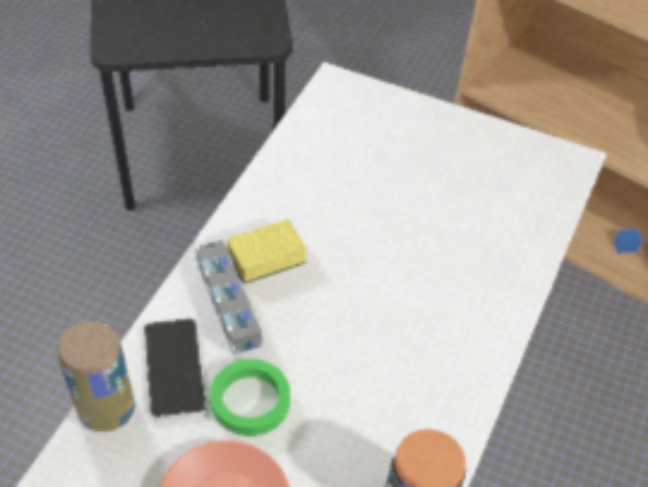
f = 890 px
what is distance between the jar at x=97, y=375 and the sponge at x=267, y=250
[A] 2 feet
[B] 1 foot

B

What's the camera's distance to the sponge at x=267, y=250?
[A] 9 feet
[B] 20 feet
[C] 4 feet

C

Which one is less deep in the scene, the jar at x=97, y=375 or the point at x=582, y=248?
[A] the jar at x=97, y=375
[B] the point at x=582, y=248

A

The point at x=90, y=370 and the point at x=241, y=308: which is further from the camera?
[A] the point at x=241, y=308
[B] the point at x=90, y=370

A

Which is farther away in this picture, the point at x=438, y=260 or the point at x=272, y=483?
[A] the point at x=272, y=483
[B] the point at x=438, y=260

B

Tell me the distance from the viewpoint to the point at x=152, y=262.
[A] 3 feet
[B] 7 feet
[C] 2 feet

B

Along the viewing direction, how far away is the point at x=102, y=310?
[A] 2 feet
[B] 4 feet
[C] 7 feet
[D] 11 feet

C

